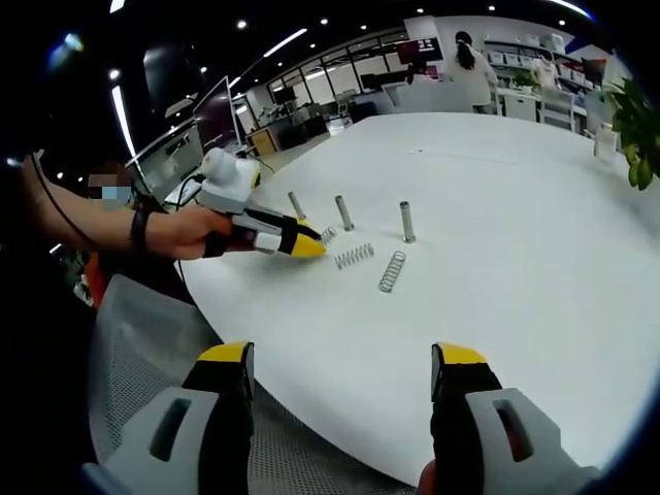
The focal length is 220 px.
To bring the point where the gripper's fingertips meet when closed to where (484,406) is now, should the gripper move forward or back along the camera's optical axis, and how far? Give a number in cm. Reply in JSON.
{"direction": "back", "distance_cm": 8.7}

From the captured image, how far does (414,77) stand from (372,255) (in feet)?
8.392

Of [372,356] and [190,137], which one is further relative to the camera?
[190,137]

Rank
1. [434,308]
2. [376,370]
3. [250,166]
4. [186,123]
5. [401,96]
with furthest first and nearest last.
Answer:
[186,123], [401,96], [250,166], [434,308], [376,370]

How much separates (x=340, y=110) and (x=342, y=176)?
5326 mm

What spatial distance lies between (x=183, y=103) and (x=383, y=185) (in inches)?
245.58

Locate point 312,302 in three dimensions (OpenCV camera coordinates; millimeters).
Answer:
(-32, 62, 262)

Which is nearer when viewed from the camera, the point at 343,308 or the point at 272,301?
the point at 343,308

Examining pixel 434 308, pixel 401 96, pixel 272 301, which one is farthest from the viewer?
pixel 401 96

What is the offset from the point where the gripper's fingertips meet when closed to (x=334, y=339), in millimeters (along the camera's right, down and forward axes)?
(-8, 30, 91)

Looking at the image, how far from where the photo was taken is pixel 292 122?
4.495 m

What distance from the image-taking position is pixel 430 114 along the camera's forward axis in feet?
2.686

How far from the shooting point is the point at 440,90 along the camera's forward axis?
0.935 metres

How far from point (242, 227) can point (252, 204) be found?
6.2cm

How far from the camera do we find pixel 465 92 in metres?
0.874

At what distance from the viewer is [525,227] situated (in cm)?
22.7

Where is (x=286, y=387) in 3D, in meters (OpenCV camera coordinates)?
(-0.054, 0.139, 0.189)

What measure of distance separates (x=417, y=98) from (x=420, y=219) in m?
1.178

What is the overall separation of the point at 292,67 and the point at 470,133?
616.6 centimetres

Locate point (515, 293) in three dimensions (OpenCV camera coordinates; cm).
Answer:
(19.0, 4.5, 17.6)

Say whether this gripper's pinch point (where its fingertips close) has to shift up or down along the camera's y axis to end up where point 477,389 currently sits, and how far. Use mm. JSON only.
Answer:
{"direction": "up", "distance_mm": 19}

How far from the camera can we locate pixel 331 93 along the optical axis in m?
4.728

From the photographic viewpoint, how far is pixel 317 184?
20.70 inches

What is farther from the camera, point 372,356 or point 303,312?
point 303,312

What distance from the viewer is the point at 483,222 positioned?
264 millimetres

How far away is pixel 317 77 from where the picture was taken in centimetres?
446.8

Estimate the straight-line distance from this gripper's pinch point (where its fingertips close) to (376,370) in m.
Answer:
0.078
